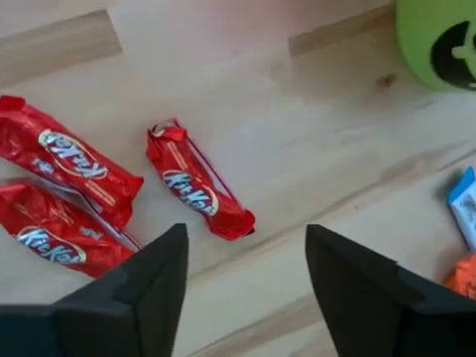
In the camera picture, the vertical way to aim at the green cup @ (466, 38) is up.
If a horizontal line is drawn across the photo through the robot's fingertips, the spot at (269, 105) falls above it.
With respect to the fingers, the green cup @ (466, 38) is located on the right.
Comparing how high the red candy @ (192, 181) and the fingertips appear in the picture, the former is higher.
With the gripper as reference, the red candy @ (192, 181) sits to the left.
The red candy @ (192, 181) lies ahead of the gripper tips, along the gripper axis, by 2.7 inches.
